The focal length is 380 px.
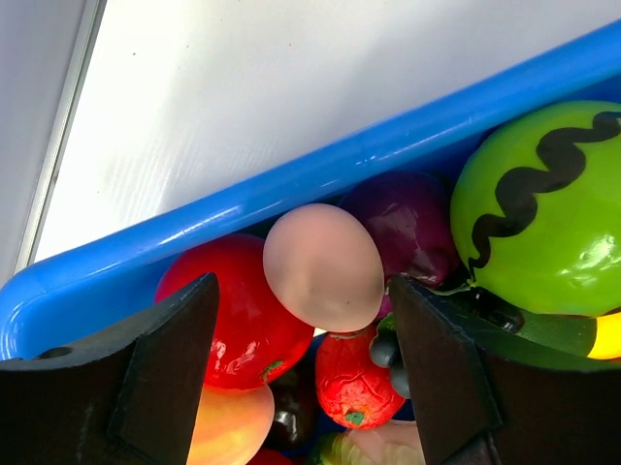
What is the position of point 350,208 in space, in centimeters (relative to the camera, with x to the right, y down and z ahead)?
(1.9, -1.4, 18.8)

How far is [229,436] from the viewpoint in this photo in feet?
0.628

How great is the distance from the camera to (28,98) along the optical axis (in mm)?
270

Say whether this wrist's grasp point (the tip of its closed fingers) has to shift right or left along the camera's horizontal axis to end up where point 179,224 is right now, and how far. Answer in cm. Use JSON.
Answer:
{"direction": "left", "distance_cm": 5.2}

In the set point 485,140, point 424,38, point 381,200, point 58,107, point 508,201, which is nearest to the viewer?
point 508,201

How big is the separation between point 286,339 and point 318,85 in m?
0.177

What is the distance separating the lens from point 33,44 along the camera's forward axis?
0.258 meters

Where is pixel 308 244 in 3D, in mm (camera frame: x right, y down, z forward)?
(-1, 3, 140)

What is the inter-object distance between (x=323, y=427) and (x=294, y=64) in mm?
259

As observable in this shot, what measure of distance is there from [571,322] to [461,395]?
0.434 ft

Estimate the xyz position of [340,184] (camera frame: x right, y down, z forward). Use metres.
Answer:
(0.011, -0.020, 0.147)

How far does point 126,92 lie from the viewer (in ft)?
0.896

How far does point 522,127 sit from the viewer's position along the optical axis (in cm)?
13.4

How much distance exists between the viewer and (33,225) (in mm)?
302

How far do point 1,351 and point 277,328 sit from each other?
127 mm

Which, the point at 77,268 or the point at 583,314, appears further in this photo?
the point at 77,268

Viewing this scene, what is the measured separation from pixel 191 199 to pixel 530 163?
0.757 ft

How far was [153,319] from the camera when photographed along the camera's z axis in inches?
3.78

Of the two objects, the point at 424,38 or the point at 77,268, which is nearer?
the point at 77,268

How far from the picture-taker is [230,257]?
0.174 meters

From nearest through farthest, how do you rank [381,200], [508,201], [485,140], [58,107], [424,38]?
1. [508,201]
2. [485,140]
3. [381,200]
4. [424,38]
5. [58,107]

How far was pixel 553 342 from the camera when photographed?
17.9 cm

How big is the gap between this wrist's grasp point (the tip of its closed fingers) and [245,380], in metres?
0.065

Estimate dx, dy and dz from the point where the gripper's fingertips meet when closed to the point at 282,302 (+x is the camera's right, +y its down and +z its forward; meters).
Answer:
(-0.010, 0.008, 0.005)

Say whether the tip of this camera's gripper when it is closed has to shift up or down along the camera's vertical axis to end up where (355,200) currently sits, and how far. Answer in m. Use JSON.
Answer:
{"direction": "up", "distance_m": 0.037}

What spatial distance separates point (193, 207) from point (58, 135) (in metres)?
0.207
